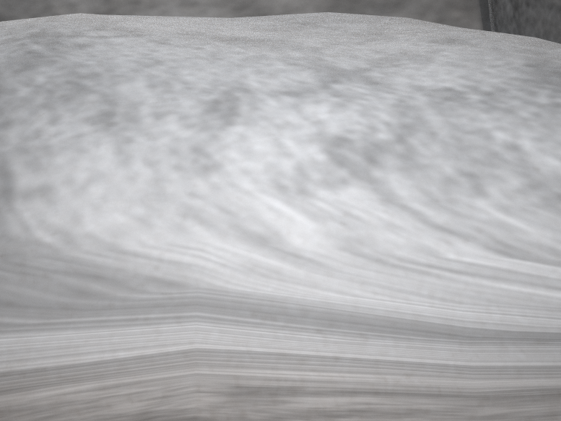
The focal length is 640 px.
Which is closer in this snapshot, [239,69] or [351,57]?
[239,69]

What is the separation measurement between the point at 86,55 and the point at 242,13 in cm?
25

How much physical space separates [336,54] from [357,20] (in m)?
0.09

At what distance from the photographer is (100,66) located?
19 centimetres

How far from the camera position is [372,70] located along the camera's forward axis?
20 cm

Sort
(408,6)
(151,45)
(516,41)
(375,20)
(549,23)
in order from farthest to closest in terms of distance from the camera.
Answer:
(408,6) → (549,23) → (375,20) → (516,41) → (151,45)

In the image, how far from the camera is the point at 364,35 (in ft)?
0.86

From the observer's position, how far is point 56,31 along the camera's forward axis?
22 centimetres

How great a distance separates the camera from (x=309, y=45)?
0.23 metres

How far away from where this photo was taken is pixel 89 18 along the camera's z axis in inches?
9.8

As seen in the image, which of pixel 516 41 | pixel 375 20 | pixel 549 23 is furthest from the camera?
pixel 549 23

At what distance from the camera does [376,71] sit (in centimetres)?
20

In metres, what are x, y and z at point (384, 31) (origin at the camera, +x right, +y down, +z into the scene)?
(0.04, -0.08, 0.27)

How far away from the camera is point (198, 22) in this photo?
29 cm

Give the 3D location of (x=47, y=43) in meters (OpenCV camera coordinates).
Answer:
(-0.08, -0.06, 0.21)

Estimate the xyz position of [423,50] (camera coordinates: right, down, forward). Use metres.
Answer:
(0.05, -0.06, 0.22)

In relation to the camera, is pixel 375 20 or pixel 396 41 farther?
pixel 375 20

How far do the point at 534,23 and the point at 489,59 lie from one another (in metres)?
0.18

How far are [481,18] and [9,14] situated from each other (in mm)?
325

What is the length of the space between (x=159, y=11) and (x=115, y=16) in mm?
157

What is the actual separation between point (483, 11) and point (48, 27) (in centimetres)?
31

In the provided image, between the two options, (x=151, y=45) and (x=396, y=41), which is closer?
(x=151, y=45)

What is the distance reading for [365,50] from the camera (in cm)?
23
